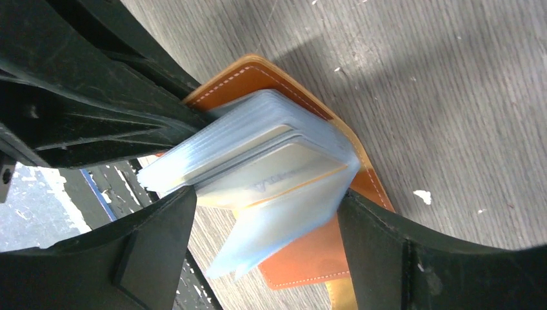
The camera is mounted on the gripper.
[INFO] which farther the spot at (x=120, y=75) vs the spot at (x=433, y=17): spot at (x=433, y=17)
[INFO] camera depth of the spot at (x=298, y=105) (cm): 11.7
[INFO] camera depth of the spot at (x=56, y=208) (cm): 29.8
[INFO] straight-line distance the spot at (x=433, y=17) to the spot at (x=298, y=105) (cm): 7.2
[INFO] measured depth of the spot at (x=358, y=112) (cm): 14.8
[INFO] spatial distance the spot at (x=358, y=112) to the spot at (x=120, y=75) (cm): 11.2
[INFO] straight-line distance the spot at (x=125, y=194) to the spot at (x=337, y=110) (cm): 20.1
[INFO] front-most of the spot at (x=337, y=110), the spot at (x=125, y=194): spot at (x=337, y=110)
